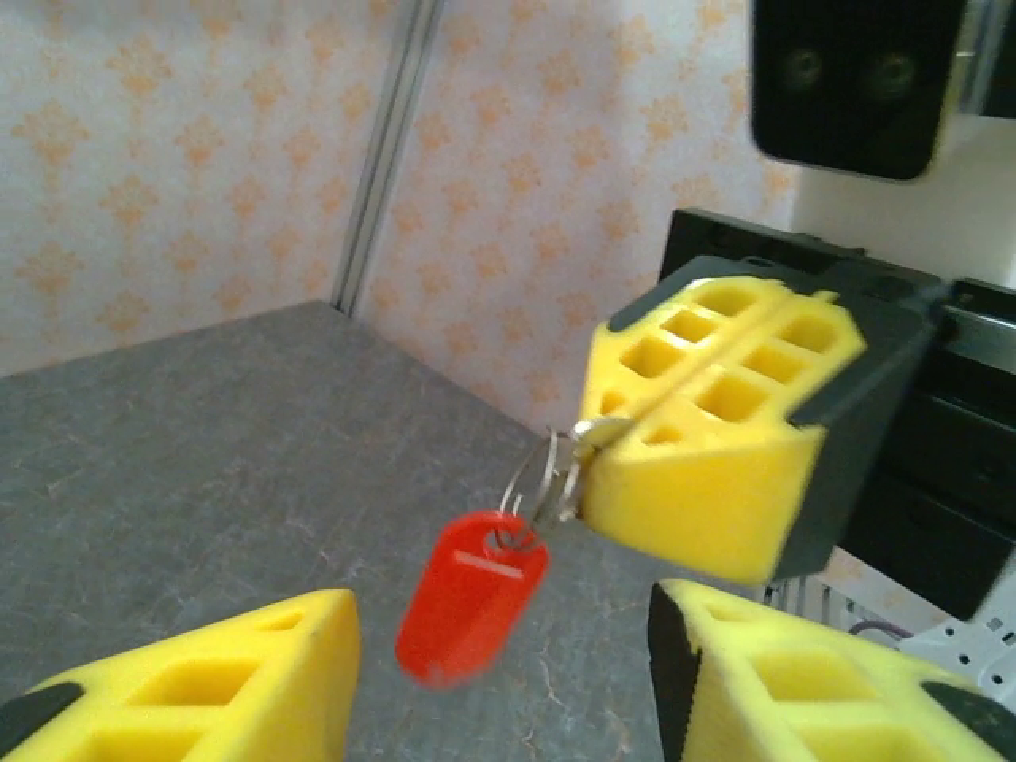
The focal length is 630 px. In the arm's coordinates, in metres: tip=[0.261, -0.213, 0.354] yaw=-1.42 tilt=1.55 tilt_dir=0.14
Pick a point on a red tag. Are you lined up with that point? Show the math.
Red tag: at (473, 591)
Spot straight below the gripper: (498, 632)
Error right in the image ≈ -0.005 m
Error up in the image ≈ 0.004 m
Image right, in the arm's axes = (cos(yaw), sin(yaw)) = (cos(-1.42), sin(-1.42)) = (0.150, -0.989)
Image up, in the arm's axes = (-sin(yaw), cos(yaw)) = (0.989, 0.150)
Move = error right × image right + error up × image up = -0.005 × (0.150, -0.989) + 0.004 × (0.989, 0.150) = (0.003, 0.006) m
Goal = tip + move = (0.261, -0.213) + (0.003, 0.006) = (0.264, -0.207) m
Distance to move = √(0.003² + 0.006²) = 0.007 m
Lined up (within 0.02 m)? 0.007 < 0.02, so yes
